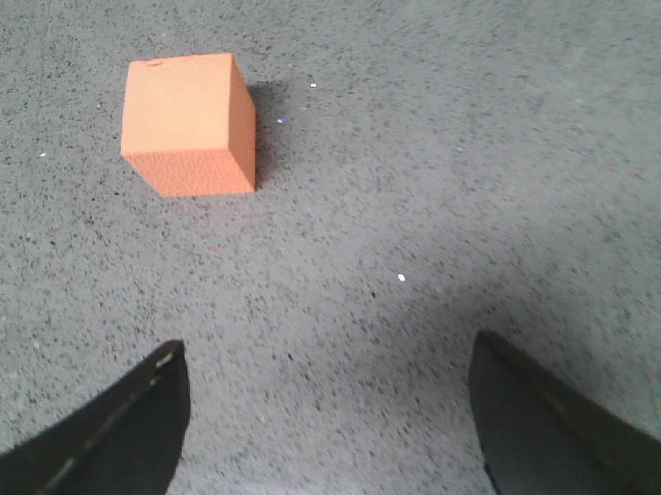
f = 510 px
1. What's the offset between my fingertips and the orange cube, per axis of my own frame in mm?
80 mm to the left, 38 mm up, 189 mm forward
